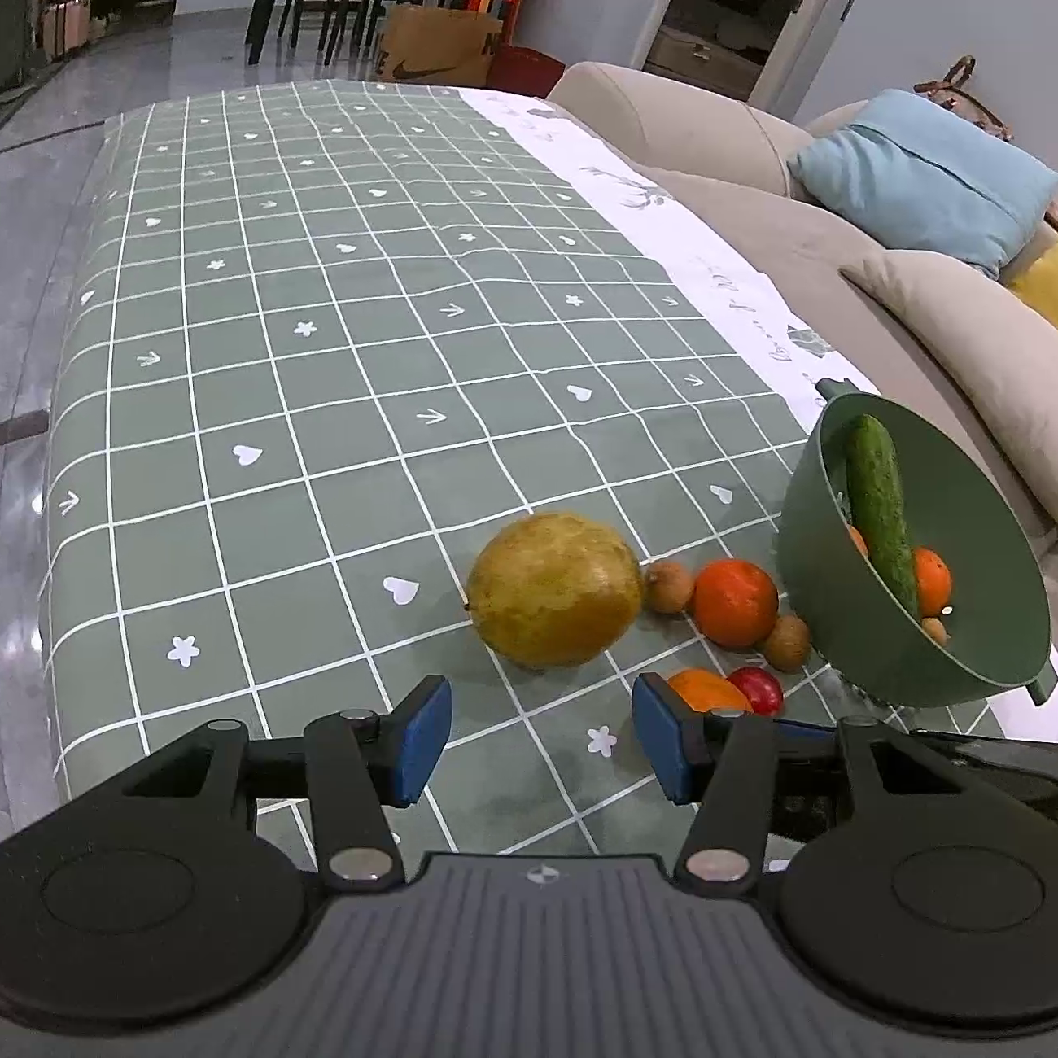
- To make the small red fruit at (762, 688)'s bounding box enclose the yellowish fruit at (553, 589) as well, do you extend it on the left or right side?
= left
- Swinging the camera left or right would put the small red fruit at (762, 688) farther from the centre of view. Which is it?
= left
